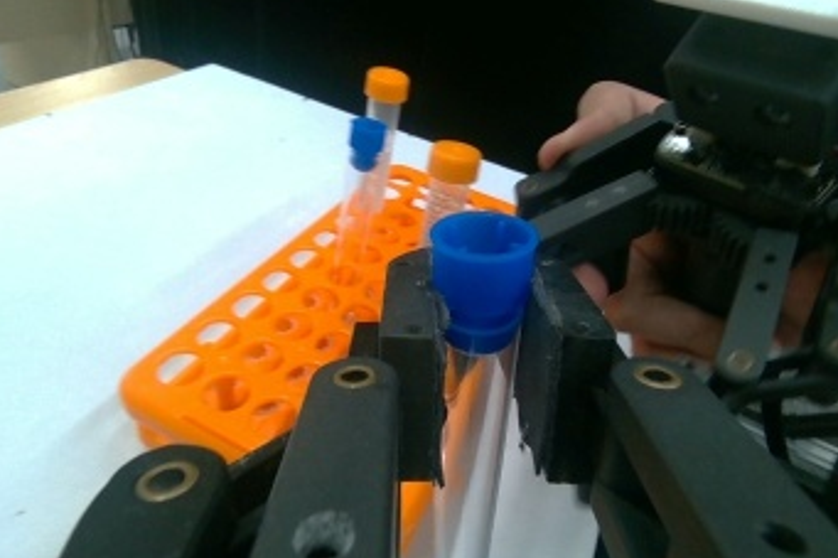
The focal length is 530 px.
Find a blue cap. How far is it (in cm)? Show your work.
Location: (485, 242)
Opposite edges: (484, 212), (484, 352)
Size in the image = 352 - 212 = 140 px
Real size ≈ 2.6 cm
Distance = focal length × real size / size in the image = 530 × 2.6 / 140 = 9.8 cm
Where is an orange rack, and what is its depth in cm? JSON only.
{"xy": [212, 392], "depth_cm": 20.7}
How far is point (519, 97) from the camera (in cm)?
103.0
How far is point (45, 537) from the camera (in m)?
0.20
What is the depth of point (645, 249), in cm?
20.2
